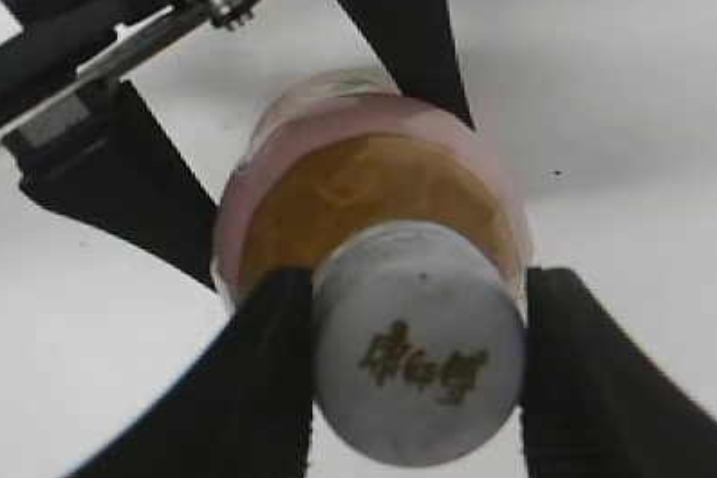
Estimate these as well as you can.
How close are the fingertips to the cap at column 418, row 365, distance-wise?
10 millimetres
